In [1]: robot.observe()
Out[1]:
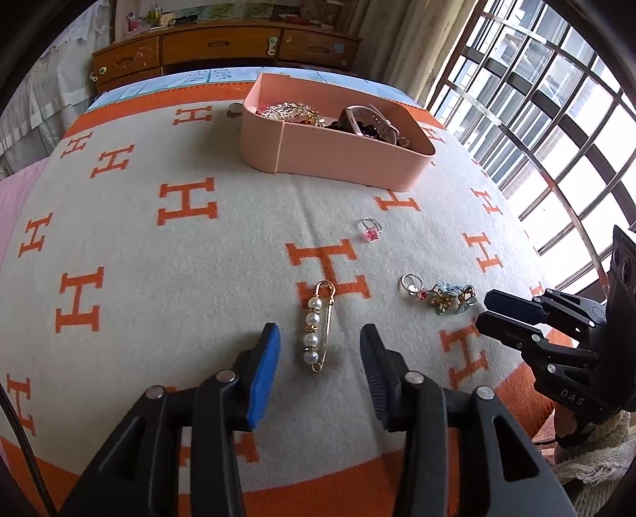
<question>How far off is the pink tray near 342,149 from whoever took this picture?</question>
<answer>0.171 m</answer>
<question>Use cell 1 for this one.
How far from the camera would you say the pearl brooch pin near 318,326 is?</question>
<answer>0.135 m</answer>
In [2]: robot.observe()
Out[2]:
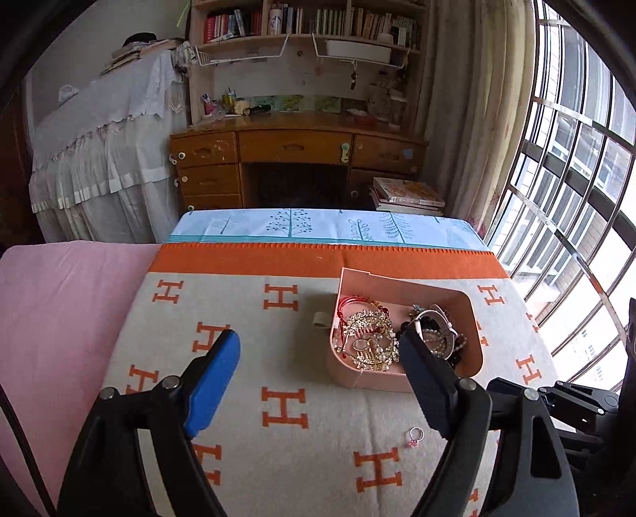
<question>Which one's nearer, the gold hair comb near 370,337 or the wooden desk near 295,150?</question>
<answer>the gold hair comb</answer>
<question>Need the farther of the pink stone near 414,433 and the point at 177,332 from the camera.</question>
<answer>the point at 177,332</answer>
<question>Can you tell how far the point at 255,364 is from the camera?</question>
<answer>0.252 m</answer>
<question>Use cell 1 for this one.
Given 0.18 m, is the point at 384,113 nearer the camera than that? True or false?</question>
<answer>false</answer>
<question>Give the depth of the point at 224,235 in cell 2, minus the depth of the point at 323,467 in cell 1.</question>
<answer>0.322 m</answer>
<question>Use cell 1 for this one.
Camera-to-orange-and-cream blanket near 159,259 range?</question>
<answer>0.130 m</answer>
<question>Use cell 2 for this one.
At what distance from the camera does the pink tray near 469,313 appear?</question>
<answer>0.262 m</answer>
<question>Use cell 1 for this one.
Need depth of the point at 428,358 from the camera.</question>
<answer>0.139 m</answer>
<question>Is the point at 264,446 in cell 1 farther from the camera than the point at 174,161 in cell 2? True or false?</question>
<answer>false</answer>
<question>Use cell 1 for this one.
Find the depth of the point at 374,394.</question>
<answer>0.085 m</answer>
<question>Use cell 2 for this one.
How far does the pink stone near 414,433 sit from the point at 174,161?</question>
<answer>1.274 m</answer>
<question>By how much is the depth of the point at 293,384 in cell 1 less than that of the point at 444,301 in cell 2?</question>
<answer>0.180 m</answer>
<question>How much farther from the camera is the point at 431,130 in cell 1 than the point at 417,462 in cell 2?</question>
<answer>0.162 m</answer>
